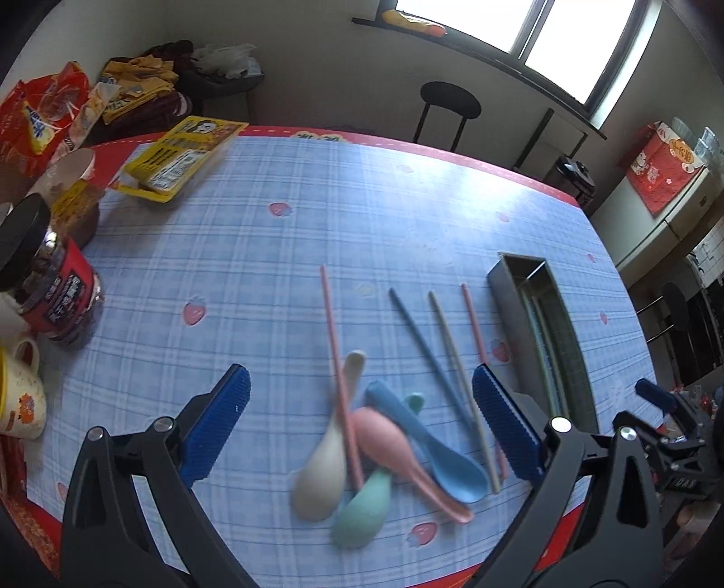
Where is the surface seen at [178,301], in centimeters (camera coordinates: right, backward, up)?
(-18.1, -23.1, -1.1)

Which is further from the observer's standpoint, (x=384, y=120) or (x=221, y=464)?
(x=384, y=120)

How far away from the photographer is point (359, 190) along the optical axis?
1.211 ft

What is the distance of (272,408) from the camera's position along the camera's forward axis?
8.10 inches

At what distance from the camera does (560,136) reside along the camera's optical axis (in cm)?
108.6

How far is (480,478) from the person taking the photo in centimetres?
18.5

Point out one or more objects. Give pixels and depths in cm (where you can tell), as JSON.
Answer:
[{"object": "mug", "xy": [18, 398]}, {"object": "pink chopstick", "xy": [335, 335], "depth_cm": 25.2}, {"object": "black-lidded jar", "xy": [59, 290]}]

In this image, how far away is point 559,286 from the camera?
0.37m

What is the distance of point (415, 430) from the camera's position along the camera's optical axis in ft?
0.67

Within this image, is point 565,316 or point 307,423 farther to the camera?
point 565,316

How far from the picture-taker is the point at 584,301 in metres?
0.37

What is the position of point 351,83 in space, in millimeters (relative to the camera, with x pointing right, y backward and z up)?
(-44, -908, 840)

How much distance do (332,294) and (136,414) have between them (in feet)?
0.74

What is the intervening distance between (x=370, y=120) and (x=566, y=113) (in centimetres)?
107.9

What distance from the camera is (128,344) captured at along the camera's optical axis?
0.636 ft

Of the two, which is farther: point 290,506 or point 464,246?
point 464,246

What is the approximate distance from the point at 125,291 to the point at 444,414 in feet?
1.15

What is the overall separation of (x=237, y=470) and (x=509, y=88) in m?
1.52
